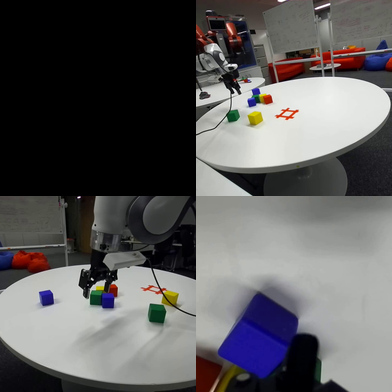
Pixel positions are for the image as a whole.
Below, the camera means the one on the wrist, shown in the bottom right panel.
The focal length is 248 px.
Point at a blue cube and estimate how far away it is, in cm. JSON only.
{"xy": [257, 339], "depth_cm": 20.6}
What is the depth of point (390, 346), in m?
0.277
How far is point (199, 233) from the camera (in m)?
0.212
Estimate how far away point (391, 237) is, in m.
0.216
